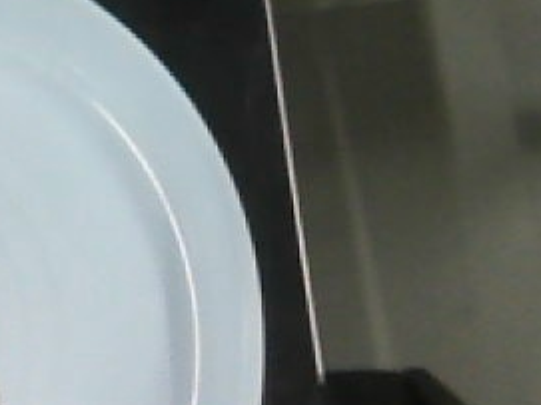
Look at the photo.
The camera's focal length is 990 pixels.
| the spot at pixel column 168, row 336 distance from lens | 20.2 cm |
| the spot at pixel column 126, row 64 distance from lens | 21.0 cm |
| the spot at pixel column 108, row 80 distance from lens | 21.3 cm |
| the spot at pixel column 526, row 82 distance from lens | 108.7 cm |
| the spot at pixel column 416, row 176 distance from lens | 105.7 cm |
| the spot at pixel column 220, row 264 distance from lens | 20.1 cm |
